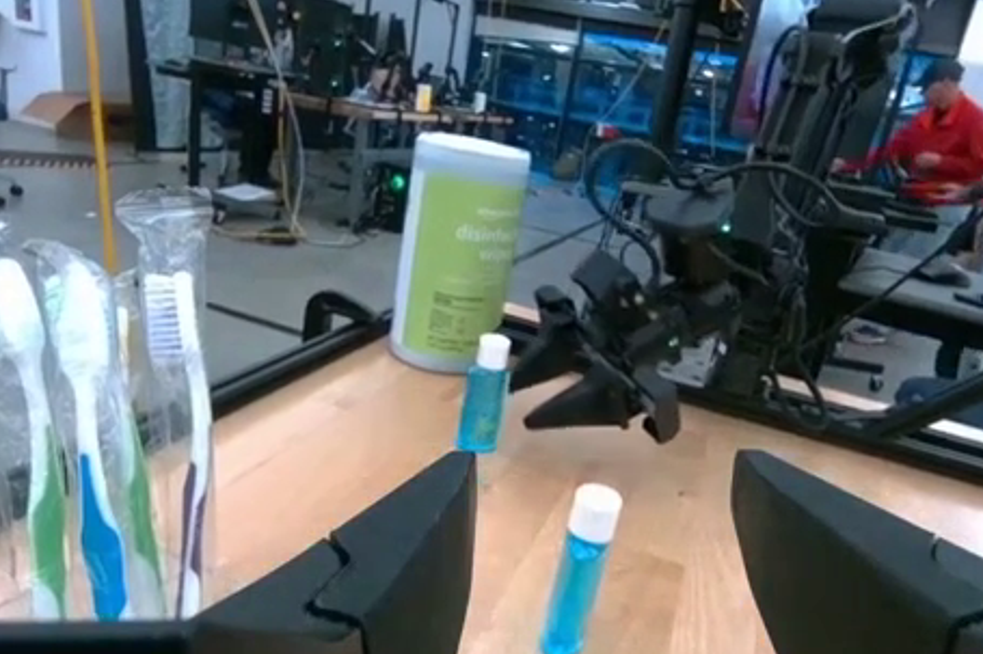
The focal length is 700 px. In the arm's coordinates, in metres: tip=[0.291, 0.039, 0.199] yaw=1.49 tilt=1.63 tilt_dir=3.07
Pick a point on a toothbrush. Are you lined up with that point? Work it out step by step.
Toothbrush: pixel (5, 316)
Where the gripper would land if it went straight down: below the picture
Error right in the picture ≈ -0.175 m
Error up in the picture ≈ 0.111 m
Picture right, in the arm's axes = (cos(yaw), sin(yaw)) = (cos(1.49), sin(1.49)) = (0.081, 0.997)
Picture up, in the arm's axes = (-sin(yaw), cos(yaw)) = (-0.997, 0.081)
Move = error right × picture right + error up × picture up = -0.175 × (0.081, 0.997) + 0.111 × (-0.997, 0.081) = (-0.125, -0.165) m
Goal = tip + move = (0.291, 0.039) + (-0.125, -0.165) = (0.166, -0.126) m
Distance to move = √((-0.125)² + (-0.165)²) = 0.207 m
Lined up (within 0.02 m)? 0.207 ≥ 0.02, so no
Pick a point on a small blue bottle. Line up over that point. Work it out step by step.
Small blue bottle: pixel (597, 508)
Where the gripper would land if it went straight down: below the picture
Error right in the picture ≈ 0.037 m
Error up in the picture ≈ 0.193 m
Picture right, in the arm's axes = (cos(yaw), sin(yaw)) = (cos(1.49), sin(1.49)) = (0.081, 0.997)
Picture up, in the arm's axes = (-sin(yaw), cos(yaw)) = (-0.997, 0.081)
Move = error right × picture right + error up × picture up = 0.037 × (0.081, 0.997) + 0.193 × (-0.997, 0.081) = (-0.189, 0.053) m
Goal = tip + move = (0.291, 0.039) + (-0.189, 0.053) = (0.102, 0.092) m
Distance to move = √((-0.189)² + 0.053²) = 0.196 m
Lined up to begin with (within 0.02 m)? 0.196 ≥ 0.02, so no
